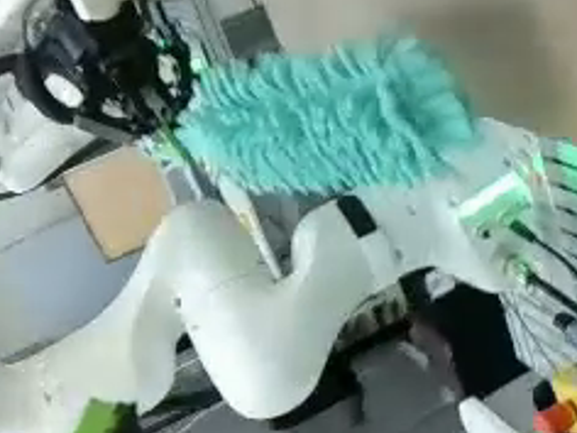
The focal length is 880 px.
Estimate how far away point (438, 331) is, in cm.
245.6
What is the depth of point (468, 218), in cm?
92.3
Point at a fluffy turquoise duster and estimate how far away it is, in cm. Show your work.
Position in the image: (363, 113)
Edges: (318, 58), (336, 191)
Span in the image = √((336 − 318)² + (191 − 58)²) = 134 px
True span ≈ 9.1 cm
Depth = focal length × true span ÷ span in the image = 880 × 9.1 ÷ 134 = 59.8 cm
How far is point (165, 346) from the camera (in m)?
0.882
